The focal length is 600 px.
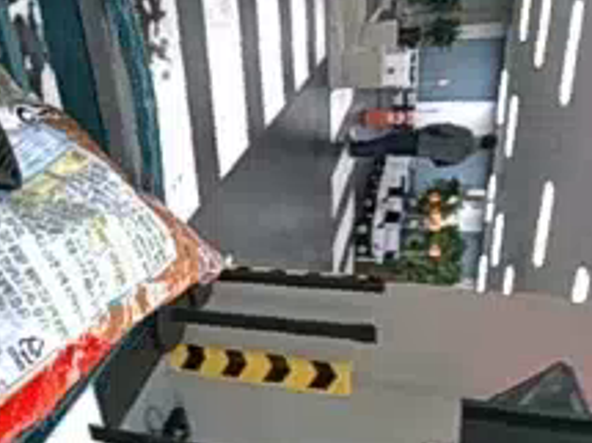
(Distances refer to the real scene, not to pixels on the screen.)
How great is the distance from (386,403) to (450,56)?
11.844 meters

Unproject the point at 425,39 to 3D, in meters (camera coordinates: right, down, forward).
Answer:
(2.581, -3.731, 12.846)

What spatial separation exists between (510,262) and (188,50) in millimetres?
8542

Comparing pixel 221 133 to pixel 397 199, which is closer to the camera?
pixel 221 133

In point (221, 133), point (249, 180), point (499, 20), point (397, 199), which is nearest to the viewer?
point (221, 133)

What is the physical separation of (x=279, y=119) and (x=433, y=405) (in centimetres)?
240.8

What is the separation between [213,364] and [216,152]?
1081 mm

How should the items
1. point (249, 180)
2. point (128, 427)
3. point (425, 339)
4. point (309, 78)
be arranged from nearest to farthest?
point (128, 427), point (425, 339), point (249, 180), point (309, 78)

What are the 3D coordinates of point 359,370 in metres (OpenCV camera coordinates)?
(0.245, 0.603, 2.461)

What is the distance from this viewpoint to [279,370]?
2.466m

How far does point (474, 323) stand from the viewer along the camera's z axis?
2.754 metres

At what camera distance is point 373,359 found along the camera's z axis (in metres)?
2.520

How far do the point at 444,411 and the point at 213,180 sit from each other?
1493mm

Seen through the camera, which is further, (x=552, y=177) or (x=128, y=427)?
(x=552, y=177)

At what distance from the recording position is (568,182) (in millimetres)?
7569

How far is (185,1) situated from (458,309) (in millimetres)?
1830

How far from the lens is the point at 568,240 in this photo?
726.0cm

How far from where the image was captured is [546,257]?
8253 mm

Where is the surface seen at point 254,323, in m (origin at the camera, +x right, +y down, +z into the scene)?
(-0.173, 0.409, 2.386)

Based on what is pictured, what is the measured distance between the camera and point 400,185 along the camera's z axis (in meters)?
10.390

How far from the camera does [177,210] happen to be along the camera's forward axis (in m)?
2.576

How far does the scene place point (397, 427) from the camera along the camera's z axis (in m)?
2.485

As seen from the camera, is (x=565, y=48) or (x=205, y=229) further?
(x=565, y=48)
